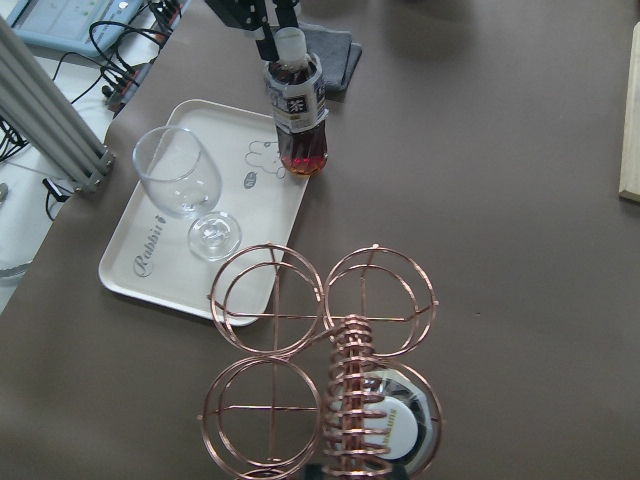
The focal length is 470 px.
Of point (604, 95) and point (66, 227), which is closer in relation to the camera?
point (66, 227)

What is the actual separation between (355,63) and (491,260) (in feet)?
1.201

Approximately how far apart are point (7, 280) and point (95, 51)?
0.442 metres

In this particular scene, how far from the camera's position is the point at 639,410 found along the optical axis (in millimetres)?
523

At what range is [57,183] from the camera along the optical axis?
28.17 inches

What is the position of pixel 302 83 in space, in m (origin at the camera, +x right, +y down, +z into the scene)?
(-0.019, -0.165, 0.483)

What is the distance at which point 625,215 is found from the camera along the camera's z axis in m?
0.618

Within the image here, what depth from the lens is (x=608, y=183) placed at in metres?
0.637

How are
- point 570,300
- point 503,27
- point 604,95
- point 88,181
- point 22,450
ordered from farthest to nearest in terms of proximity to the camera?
point 503,27 → point 604,95 → point 88,181 → point 570,300 → point 22,450

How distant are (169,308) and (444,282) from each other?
34.5 cm

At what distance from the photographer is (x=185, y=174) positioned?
1.461ft

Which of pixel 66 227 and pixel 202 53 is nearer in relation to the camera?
pixel 66 227

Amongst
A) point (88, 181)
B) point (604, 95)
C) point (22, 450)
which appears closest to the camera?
point (22, 450)

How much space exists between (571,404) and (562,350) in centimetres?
6.1

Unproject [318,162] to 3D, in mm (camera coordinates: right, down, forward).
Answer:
(-3, -105, 606)

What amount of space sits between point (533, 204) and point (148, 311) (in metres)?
0.521

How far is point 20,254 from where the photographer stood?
0.720m

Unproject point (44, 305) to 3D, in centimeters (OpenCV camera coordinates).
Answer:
(-34.5, 7.9, 58.1)

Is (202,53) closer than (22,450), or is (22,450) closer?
(22,450)

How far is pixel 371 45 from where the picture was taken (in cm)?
74.0

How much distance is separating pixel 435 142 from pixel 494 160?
8.6 centimetres

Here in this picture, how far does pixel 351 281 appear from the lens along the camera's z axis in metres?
0.589

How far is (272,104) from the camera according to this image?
519 millimetres
